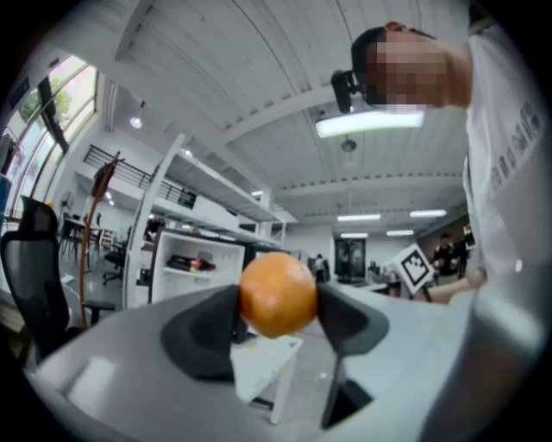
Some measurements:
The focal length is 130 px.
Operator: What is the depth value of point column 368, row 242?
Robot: 500.3 centimeters
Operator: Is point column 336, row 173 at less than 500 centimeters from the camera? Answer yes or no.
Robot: yes
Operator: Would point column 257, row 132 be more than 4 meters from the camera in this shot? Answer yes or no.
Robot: no
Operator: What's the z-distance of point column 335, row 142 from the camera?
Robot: 167.6 centimeters
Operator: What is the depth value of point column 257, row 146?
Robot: 197.3 centimeters
